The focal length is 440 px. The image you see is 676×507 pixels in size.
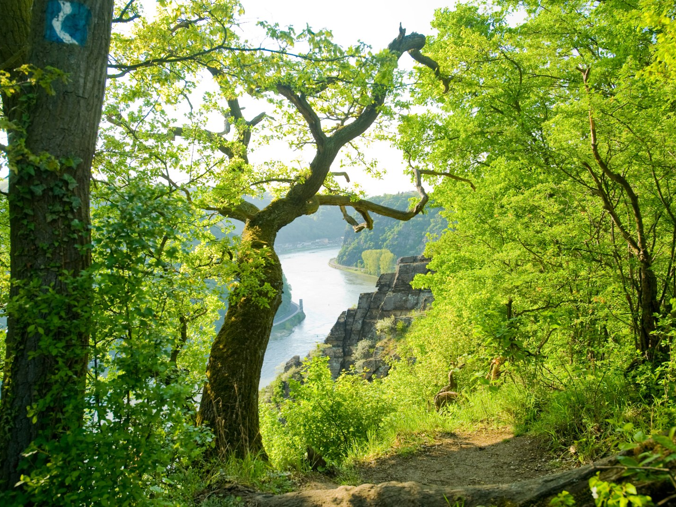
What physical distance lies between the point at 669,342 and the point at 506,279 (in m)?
2.32

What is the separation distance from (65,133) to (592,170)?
15.5ft

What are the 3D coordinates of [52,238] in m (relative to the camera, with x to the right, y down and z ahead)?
(-1.88, -0.10, 2.83)

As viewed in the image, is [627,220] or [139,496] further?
[627,220]

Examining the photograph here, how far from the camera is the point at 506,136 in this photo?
5956mm

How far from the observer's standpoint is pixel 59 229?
9.36 ft

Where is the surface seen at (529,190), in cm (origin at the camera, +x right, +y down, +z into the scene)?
(277, -91, 644)

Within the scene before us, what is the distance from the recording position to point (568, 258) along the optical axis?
5.58 meters

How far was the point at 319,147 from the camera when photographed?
688 cm

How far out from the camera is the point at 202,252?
6.61 metres

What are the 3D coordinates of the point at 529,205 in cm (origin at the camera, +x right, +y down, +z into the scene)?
(272, -68, 632)

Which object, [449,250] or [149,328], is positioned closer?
[149,328]

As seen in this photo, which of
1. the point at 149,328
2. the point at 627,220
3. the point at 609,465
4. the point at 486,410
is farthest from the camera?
the point at 486,410

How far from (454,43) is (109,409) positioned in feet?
34.7

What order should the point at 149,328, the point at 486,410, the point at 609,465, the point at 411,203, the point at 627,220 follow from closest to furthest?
the point at 609,465 → the point at 149,328 → the point at 627,220 → the point at 486,410 → the point at 411,203

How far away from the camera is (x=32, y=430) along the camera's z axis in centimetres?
267

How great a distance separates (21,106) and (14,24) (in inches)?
34.4

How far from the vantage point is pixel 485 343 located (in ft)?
17.0

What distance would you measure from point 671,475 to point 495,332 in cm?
355

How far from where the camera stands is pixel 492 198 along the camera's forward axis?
9.12m

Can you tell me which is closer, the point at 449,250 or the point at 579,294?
the point at 579,294

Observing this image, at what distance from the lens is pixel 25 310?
258 cm

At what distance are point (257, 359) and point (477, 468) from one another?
2923 mm
